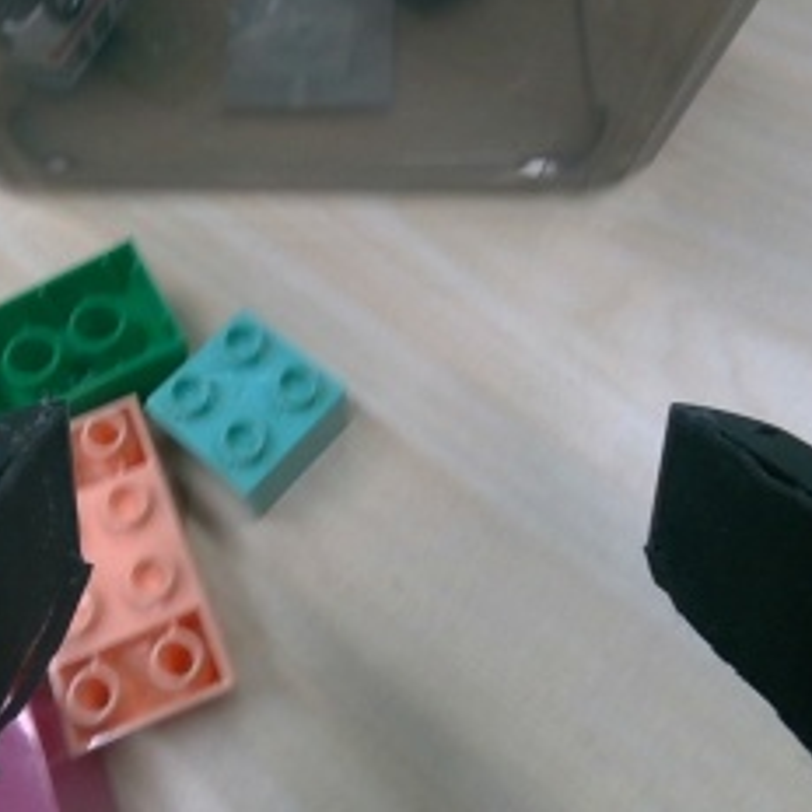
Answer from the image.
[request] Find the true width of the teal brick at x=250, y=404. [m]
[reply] Roughly 0.034 m.
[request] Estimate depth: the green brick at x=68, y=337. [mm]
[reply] Roughly 178 mm.
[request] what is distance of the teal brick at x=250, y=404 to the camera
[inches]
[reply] Roughly 6.4 in.
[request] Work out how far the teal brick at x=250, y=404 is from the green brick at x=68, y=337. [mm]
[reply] Roughly 49 mm.
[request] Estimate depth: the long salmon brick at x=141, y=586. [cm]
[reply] Roughly 14.7 cm.
